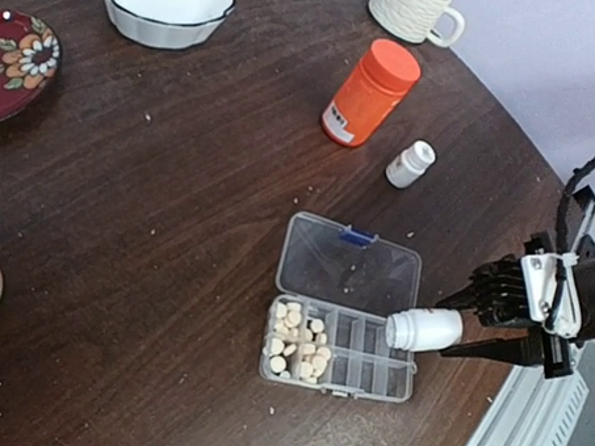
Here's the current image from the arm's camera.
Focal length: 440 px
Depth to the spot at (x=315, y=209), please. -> 399 mm
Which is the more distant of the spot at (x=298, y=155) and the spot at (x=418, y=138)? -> The spot at (x=418, y=138)
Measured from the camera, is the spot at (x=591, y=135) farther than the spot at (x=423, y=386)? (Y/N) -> Y
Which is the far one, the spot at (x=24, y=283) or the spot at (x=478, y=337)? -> The spot at (x=478, y=337)
